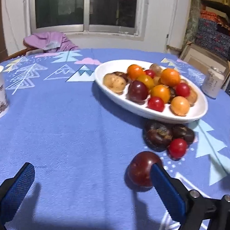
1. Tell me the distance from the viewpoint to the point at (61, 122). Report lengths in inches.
About 8.1in.
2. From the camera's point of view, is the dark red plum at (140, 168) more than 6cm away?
Yes
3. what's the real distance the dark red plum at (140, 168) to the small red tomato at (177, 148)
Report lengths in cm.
The distance is about 7.3cm.
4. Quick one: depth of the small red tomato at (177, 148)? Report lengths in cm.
Somewhere near 17.3cm.
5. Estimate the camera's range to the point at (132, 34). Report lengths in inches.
About 53.1in.
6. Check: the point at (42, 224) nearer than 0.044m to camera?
No
